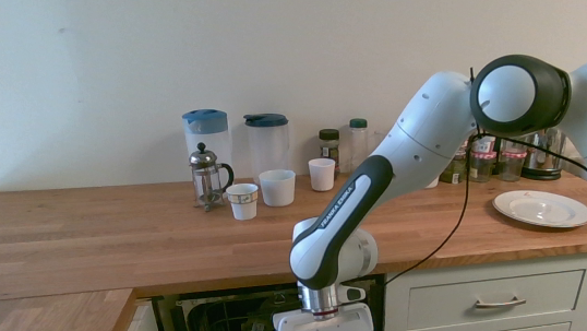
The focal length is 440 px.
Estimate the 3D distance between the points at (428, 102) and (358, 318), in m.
0.450
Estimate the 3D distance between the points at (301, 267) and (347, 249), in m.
0.085
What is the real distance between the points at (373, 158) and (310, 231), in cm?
16.1
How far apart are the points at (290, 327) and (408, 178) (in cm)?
36.7
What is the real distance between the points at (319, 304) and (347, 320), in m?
0.080
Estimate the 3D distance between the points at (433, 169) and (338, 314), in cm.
35.6
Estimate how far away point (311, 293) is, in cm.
84.0
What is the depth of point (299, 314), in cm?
84.4
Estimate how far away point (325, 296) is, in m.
0.839
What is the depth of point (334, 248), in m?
0.708
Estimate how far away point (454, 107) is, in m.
0.644
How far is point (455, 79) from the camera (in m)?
0.645
